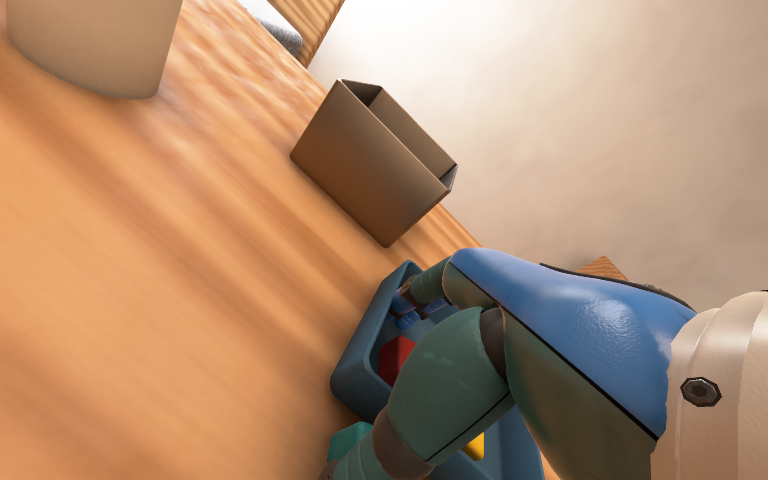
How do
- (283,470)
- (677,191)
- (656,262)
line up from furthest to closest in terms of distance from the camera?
(656,262) > (677,191) > (283,470)

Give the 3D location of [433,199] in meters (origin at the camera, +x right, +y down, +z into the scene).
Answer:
(0.042, -0.034, 0.242)

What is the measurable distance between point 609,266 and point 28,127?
7.684 feet

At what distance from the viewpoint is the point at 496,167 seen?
2037mm

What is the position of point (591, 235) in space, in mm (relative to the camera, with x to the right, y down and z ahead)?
(1496, -32, 2047)

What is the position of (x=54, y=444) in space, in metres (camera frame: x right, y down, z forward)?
(-0.100, 0.062, 0.086)

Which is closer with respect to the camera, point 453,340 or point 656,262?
point 453,340

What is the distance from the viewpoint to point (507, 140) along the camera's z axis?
1946mm

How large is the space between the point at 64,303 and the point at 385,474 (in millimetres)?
131

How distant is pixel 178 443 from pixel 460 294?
117 millimetres

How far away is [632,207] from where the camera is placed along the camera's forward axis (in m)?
1.90

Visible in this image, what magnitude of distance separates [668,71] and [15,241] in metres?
2.46

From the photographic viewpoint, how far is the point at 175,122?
20.0cm

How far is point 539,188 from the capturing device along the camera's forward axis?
6.610 ft

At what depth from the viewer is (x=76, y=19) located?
0.15m

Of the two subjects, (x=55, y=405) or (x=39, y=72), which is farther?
(x=39, y=72)

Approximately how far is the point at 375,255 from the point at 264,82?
24.8 centimetres

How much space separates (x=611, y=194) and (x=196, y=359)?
7.962ft

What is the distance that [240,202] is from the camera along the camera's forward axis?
0.19 meters

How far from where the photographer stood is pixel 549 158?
1.92m

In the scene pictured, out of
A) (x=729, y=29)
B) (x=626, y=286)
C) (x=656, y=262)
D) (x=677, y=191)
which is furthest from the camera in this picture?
(x=656, y=262)

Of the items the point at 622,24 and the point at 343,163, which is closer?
the point at 343,163

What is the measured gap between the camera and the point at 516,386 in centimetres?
6.6
